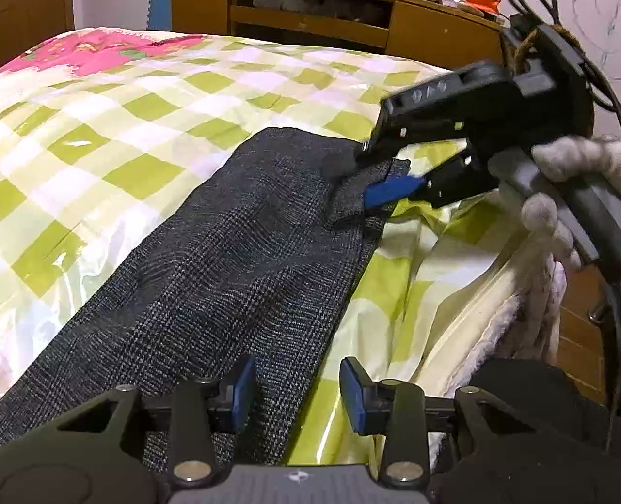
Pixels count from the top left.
Is the gap between the camera and point (515, 333) smaller than 30 cm? Reply YES or NO.
YES
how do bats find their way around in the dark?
Most bats use echolocation, making high-pitched calls and listening for the echoes.
Please tell me the depth of the point at (504, 322) as seen from the camera.
19.8 cm
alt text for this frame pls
A gripper reaches toward dark patterned fabric on a checked plastic cover while another gripper's jaws show in the foreground.
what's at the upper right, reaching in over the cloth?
a black gripper with a blue tip
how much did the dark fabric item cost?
Can't tell from a photo.
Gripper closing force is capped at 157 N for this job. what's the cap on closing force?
157 N
Say the depth of the point at (68, 147).
30.7 cm
